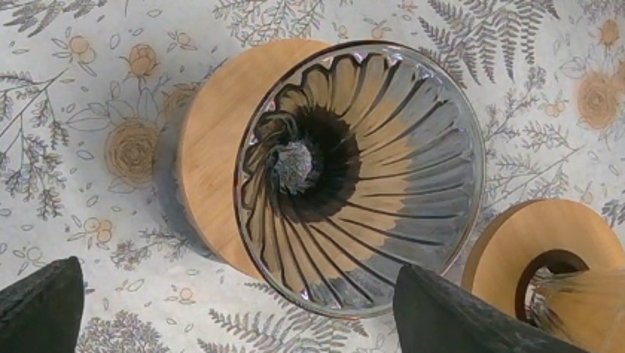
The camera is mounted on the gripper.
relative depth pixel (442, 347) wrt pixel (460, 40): -36.5cm
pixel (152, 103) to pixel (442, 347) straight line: 30.7cm
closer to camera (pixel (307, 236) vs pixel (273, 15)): pixel (307, 236)
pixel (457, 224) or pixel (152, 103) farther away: pixel (152, 103)
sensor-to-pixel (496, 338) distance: 9.9cm
